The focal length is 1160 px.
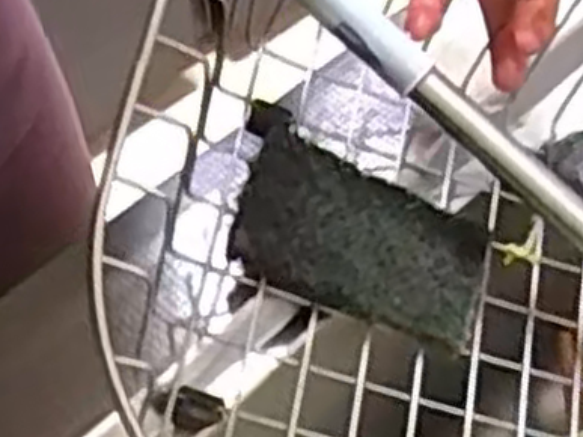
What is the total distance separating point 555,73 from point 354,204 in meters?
0.162

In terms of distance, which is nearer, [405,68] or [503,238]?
[405,68]

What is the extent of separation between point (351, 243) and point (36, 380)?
0.127 m

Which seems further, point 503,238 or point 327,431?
point 503,238

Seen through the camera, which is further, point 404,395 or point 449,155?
point 449,155

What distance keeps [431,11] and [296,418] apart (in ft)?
0.569

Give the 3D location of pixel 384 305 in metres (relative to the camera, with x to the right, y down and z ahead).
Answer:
(0.036, 0.033, 0.444)

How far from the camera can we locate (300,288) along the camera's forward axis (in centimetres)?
43.5

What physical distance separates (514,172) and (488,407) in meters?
0.092

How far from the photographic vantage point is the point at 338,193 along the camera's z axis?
0.453 metres

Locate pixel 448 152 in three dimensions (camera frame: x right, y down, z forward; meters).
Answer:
(0.066, -0.028, 0.489)

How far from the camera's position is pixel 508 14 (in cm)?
47.5

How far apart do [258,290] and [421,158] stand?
101 mm

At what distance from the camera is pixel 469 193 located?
498 millimetres

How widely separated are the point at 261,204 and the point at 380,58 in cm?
7.1

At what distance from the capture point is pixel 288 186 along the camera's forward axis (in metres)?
0.440

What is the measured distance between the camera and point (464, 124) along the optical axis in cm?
43.8

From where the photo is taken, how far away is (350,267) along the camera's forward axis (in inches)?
17.32

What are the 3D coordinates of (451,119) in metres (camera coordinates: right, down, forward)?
(0.061, -0.038, 0.439)

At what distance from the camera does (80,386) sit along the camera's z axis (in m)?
0.429

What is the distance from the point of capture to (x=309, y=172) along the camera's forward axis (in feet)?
1.493
